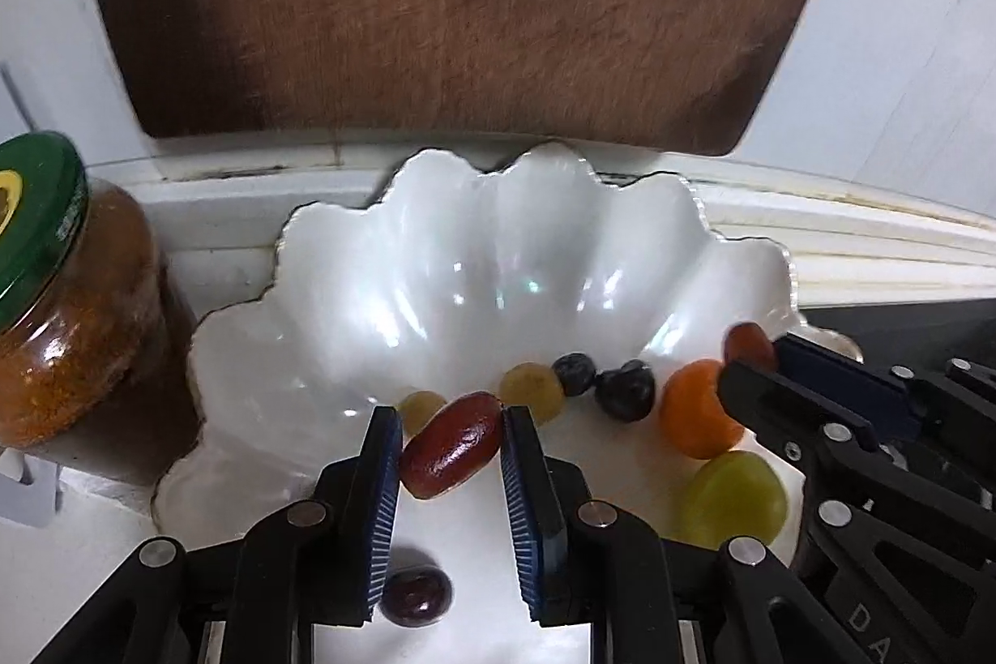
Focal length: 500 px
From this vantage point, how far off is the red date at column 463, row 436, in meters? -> Maybe 0.114 m.
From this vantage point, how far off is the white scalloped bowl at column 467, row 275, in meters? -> Maybe 0.236 m.
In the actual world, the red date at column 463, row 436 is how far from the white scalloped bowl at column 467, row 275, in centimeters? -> Looks like 13.0 cm.
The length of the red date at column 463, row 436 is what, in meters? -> close to 0.030 m
